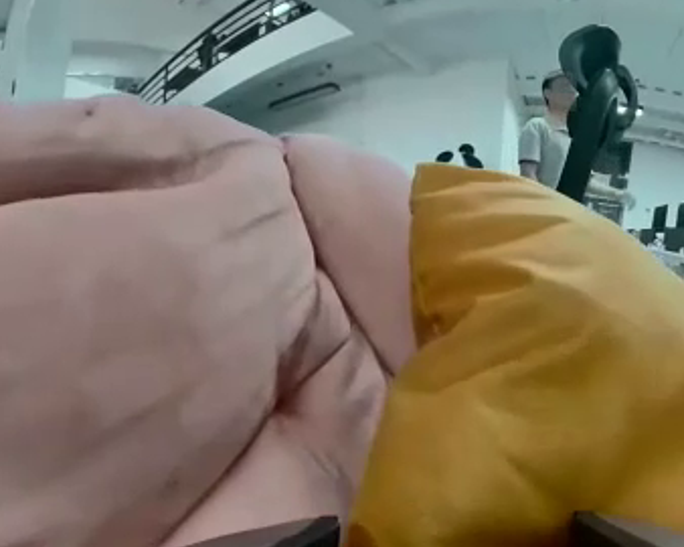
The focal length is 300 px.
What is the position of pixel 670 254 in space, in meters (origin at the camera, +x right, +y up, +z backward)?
(2.930, 0.443, -1.851)

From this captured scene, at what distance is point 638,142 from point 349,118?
472.5 cm

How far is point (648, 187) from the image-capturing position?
12.041ft

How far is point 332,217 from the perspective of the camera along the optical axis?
0.290 m

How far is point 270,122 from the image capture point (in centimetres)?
508.9

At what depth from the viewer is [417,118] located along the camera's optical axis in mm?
3803

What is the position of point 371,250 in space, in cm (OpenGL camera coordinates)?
(2.5, 2.0, -27.7)

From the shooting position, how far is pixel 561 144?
123.4 centimetres

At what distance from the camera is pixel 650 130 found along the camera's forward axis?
3.364 meters

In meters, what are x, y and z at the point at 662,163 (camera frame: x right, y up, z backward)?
(5.032, 2.423, -3.480)

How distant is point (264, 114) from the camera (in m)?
5.125

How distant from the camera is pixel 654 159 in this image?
3.569m

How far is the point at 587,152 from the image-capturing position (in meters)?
0.363
